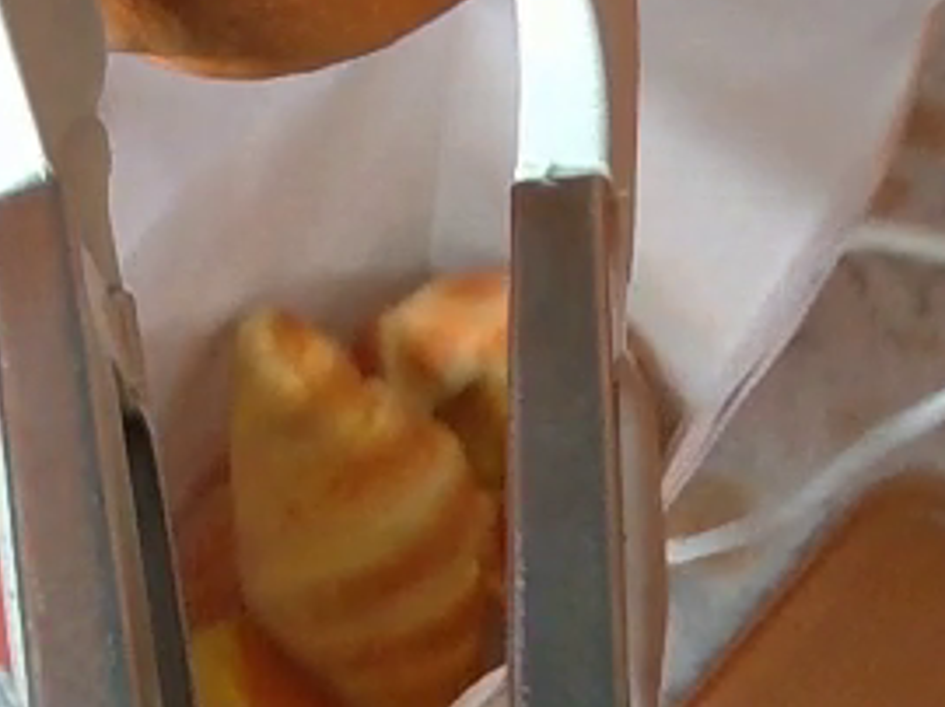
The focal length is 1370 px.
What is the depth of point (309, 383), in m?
0.367
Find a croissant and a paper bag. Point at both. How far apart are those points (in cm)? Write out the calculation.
Croissant: at (358, 505), depth ≈ 36.4 cm
Paper bag: at (320, 190), depth ≈ 35.7 cm
Offset across the image ≈ 8.3 cm
Depth offset = 36.4 - 35.7 = 0.7 cm
Total distance = √(offset across the image² + depth offset²) = √(8.3² + 0.7²) = 8.3 cm
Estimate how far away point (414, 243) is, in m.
0.433
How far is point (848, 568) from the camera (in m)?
0.483
